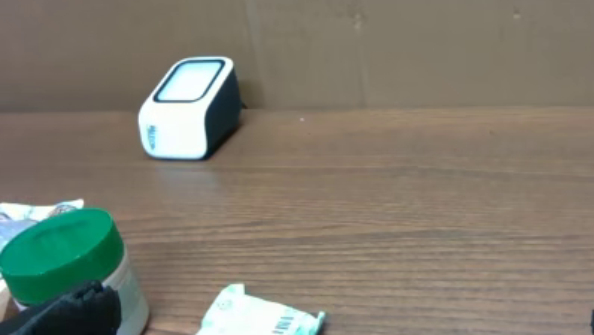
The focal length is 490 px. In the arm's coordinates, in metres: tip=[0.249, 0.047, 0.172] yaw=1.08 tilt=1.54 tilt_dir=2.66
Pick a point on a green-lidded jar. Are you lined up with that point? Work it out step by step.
Green-lidded jar: at (66, 251)
Going straight down, the gripper lands: below the picture
Offset right in the picture ≈ -0.197 m
Offset up in the picture ≈ 0.159 m
Picture right, in the arm's axes = (cos(yaw), sin(yaw)) = (cos(1.08), sin(1.08)) = (0.471, 0.882)
Picture up, in the arm's axes = (-sin(yaw), cos(yaw)) = (-0.882, 0.471)
Move = offset right × picture right + offset up × picture up = -0.197 × (0.471, 0.882) + 0.159 × (-0.882, 0.471) = (-0.233, -0.099) m
Target = tip + move = (0.249, 0.047) + (-0.233, -0.099) = (0.016, -0.052) m
Distance to move = √((-0.233)² + (-0.099)²) = 0.253 m
Lined up (within 0.02 m)? 0.253 ≥ 0.02, so no
